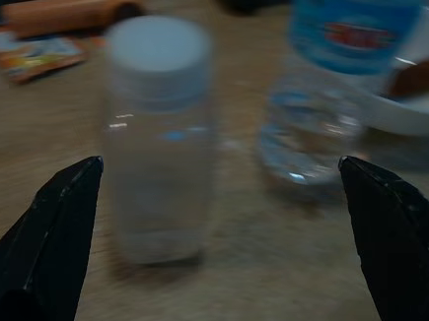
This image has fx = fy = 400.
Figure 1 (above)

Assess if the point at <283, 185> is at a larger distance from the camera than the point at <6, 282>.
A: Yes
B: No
A

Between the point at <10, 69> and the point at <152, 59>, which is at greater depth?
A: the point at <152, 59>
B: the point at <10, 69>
B

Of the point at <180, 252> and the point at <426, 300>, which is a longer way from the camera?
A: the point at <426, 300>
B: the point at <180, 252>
B

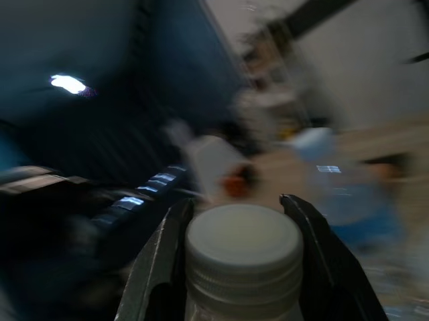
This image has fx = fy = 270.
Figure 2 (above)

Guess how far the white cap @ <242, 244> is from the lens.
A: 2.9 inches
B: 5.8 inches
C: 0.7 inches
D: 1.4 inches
A

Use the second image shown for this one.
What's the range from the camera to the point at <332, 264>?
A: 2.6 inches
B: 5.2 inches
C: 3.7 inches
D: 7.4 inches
A

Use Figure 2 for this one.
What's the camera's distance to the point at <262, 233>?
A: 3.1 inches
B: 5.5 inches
A

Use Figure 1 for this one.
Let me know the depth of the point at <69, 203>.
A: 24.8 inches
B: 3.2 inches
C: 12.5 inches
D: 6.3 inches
B

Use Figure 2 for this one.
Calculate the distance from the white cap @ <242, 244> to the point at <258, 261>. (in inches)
0.2 inches.

